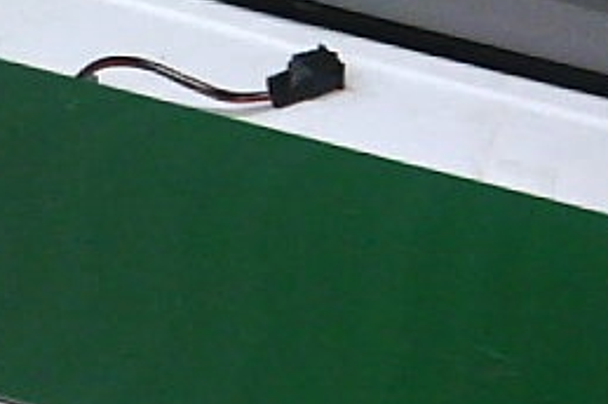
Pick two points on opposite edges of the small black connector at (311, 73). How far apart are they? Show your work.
Real size ≈ 3.8 cm
Edges: (268, 88), (342, 63)
Size in the image = sqrt((342 - 268)^2 + (88 - 63)^2) = 78 px
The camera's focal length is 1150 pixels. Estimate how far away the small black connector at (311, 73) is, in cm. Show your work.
Distance from the camera = focal length * real size / size in the image = 1150 * 3.8 / 78 = 56.0 cm
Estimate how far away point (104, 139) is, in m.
0.423
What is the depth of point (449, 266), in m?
0.400
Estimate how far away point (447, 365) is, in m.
0.371
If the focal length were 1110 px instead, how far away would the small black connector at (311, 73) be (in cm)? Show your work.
Distance from the camera = focal length * real size / size in the image = 1110 * 3.8 / 78 = 54.1 cm
